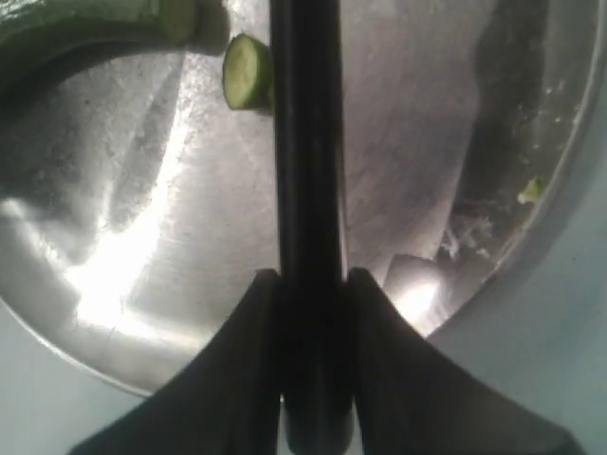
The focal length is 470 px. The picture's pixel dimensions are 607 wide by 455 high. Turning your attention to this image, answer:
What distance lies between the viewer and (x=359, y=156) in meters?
0.155

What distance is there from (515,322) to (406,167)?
0.192 feet

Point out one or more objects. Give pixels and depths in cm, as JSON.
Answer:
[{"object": "knife handle", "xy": [309, 142], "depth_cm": 10.3}]

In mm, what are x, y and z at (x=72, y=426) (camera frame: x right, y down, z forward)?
(-98, 95, 202)

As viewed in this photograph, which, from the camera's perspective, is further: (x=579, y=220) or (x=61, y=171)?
(x=61, y=171)

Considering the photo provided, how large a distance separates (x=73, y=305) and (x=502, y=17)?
19.0cm

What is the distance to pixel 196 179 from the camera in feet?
0.570

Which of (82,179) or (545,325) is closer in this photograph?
(545,325)

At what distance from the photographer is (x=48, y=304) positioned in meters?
0.196

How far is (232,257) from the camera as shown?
0.172m

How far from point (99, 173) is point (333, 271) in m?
0.121

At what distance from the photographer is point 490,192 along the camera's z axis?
0.144 meters

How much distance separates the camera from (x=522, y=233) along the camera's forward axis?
143 mm

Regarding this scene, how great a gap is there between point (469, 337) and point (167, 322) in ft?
0.362

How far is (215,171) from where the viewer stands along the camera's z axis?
0.171 metres

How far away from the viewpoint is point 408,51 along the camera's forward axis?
5.81 inches

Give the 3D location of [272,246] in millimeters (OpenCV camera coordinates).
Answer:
(-11, 15, 167)
